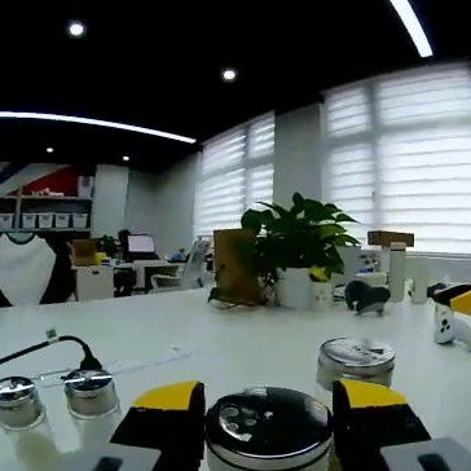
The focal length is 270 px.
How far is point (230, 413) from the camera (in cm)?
10.2
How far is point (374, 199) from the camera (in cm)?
228.5
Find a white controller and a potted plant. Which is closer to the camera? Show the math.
White controller: pixel (450, 330), depth ~ 46.1 cm
Potted plant: pixel (298, 240), depth ~ 81.6 cm
Comparison: 46.1 < 81.6
Answer: white controller
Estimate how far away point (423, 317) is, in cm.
70.5
